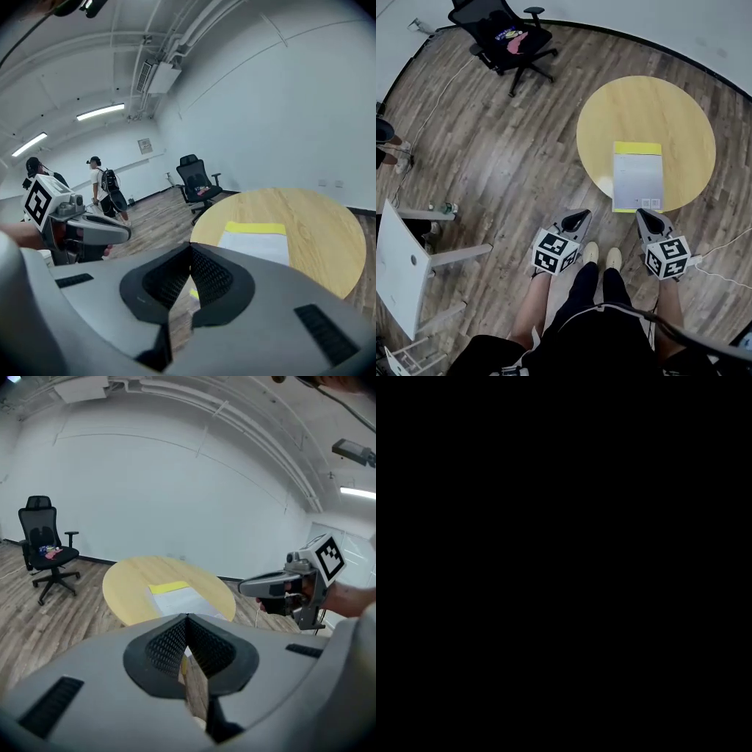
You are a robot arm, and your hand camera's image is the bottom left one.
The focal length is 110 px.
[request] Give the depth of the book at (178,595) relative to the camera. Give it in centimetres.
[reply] Approximately 38.8 centimetres
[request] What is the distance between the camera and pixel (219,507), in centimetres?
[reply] Approximately 176.2 centimetres
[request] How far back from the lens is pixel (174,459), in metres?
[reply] Approximately 1.293 metres
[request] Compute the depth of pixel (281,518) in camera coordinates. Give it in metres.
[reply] Approximately 2.198 metres
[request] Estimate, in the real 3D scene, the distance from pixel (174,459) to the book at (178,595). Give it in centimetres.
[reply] Approximately 192.7 centimetres
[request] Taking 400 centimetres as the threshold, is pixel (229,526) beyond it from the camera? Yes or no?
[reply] No
